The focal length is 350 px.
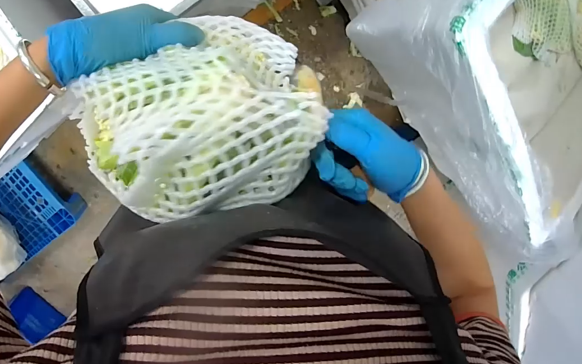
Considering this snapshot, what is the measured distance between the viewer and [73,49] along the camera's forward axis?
21.3 centimetres

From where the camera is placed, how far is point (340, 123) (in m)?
0.30

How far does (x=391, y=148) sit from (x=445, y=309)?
0.537 ft

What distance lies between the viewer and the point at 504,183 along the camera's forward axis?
1.520ft

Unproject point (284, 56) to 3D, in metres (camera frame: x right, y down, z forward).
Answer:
(-0.002, -0.121, 0.322)

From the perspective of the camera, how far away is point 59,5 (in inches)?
17.31

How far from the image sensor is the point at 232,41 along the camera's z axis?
303 mm

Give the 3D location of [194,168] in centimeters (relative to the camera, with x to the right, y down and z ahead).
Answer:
(-6.8, -0.9, 23.7)

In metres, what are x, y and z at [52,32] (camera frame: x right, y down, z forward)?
(-0.175, -0.119, 0.200)

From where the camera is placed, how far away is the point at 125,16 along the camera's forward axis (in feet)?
0.80

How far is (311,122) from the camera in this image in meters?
0.25

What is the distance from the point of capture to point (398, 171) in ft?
1.10

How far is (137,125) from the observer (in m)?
0.22
